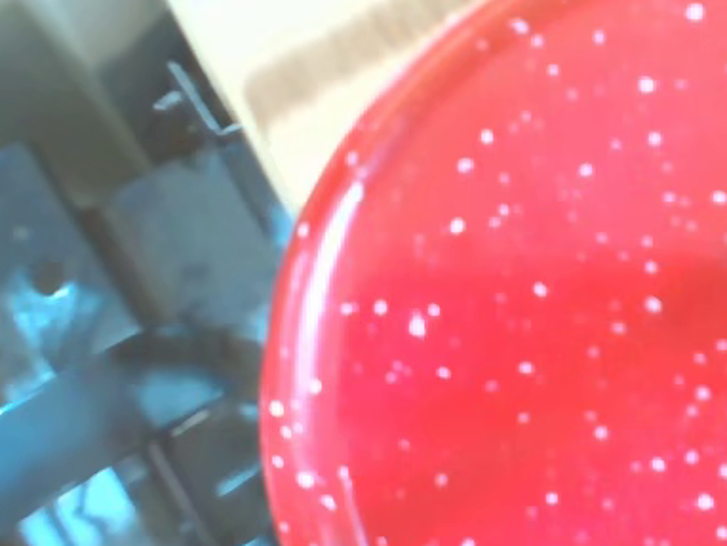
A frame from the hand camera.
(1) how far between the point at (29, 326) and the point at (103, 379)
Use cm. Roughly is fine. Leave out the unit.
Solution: 2
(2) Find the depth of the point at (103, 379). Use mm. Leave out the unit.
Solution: 247
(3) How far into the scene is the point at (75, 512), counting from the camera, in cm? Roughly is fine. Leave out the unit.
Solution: 27
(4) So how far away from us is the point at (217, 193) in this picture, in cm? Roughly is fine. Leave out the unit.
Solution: 27
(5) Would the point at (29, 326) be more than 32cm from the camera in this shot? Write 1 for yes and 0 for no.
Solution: 0
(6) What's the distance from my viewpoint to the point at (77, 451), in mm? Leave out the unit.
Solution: 245
